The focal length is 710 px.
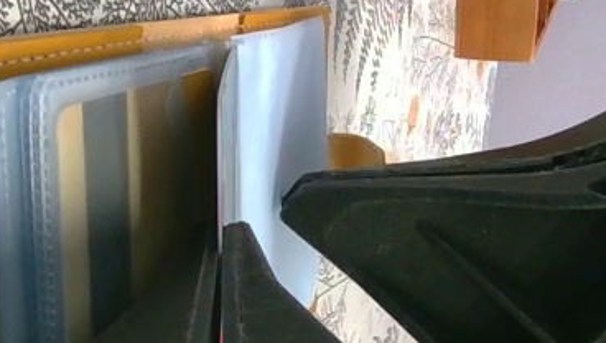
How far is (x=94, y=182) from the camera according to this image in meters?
0.113

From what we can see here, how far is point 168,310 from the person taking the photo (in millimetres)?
94

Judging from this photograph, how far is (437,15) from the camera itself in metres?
0.402

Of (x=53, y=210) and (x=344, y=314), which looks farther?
(x=344, y=314)

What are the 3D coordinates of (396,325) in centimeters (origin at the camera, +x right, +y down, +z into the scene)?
(5.1, 8.5, 40.5)

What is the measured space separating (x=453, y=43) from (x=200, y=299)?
0.394 metres

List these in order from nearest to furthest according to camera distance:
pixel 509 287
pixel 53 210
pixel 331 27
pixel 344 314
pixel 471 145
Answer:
pixel 53 210 → pixel 509 287 → pixel 331 27 → pixel 344 314 → pixel 471 145

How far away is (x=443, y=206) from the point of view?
0.614 ft

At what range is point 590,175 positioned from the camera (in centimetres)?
18.5

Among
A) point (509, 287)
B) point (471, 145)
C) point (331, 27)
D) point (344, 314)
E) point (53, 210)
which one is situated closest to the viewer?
point (53, 210)

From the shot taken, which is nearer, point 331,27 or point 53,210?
point 53,210

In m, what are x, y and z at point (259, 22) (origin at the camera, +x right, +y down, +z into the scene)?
(-0.012, -0.039, 0.183)

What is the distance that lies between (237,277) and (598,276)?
0.118m

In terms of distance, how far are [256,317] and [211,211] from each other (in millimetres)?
71

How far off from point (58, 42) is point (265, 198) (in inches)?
3.36

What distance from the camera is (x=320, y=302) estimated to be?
269 millimetres

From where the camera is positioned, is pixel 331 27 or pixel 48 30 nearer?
pixel 48 30

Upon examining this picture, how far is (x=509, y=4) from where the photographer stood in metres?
0.444

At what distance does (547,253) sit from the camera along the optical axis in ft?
0.620

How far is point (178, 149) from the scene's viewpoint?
0.143 metres

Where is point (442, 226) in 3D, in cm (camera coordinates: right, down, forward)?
(3.6, 1.4, 18.9)

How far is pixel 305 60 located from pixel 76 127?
0.337ft

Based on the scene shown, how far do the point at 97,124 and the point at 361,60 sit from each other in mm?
179
